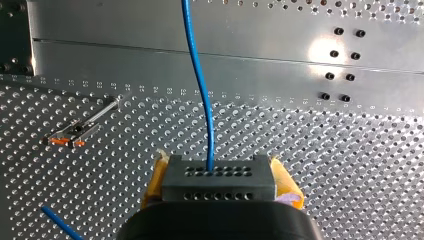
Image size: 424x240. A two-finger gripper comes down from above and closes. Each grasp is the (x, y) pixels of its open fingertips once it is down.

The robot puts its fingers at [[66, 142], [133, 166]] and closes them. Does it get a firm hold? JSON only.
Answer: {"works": false, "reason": "finger_hits_object"}

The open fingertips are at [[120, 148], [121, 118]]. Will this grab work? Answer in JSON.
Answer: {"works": false, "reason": "misses"}

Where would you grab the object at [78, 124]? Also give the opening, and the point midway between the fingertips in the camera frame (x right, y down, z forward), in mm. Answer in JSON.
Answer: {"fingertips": [[74, 118], [74, 149]], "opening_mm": 34, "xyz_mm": [-145, 6, 316]}

